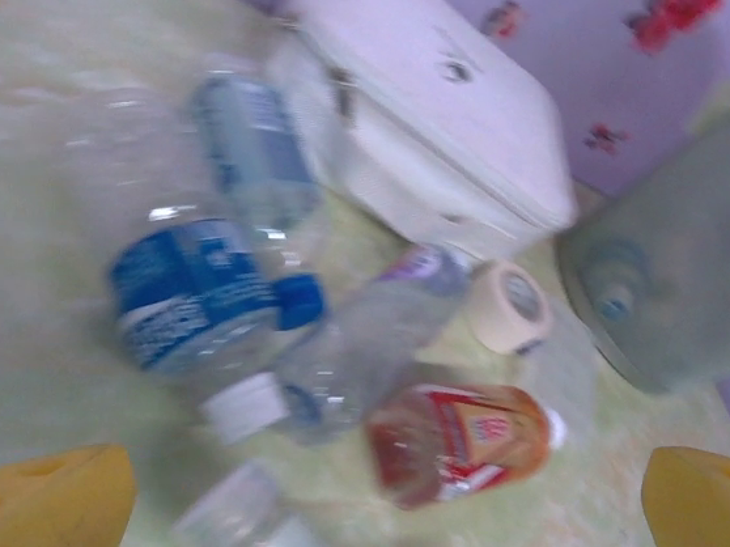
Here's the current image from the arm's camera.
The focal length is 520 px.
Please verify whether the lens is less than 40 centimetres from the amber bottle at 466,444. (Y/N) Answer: Y
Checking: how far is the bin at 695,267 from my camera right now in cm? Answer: 42.8
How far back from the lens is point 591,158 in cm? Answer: 73.0
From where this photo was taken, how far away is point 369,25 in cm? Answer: 33.8
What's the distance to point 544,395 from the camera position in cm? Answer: 39.7
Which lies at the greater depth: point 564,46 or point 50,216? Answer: point 564,46
